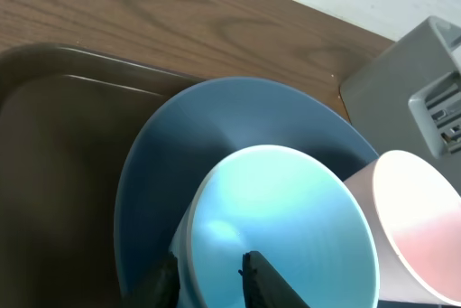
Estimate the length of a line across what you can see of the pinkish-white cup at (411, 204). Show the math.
Actual size ≈ 7.4 cm
Endpoints: (395, 151), (441, 303)
Apparent size = √((441 − 395)² + (303 − 151)²) = 159 px
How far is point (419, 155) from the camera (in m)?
0.247
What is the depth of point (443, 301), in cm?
12.3
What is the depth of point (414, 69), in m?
0.262
